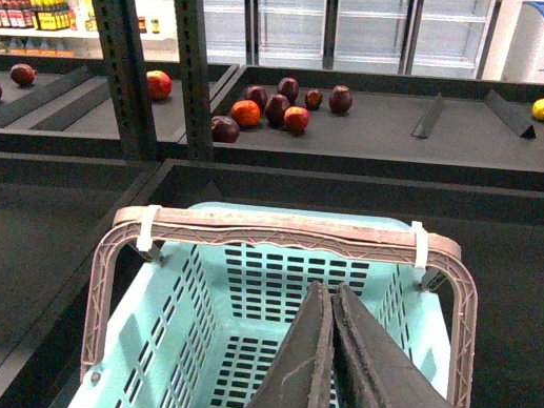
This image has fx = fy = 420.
Is pixel (x=470, y=305) less than 30 inches out from the lens? Answer: yep
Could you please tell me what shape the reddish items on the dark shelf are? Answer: They are rounded, much like balls.
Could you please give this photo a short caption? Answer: Empty basket by dark display shelves
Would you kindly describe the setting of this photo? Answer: It looks like a shop or market display with dark shelves.
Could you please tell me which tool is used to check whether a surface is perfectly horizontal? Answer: A spirit level
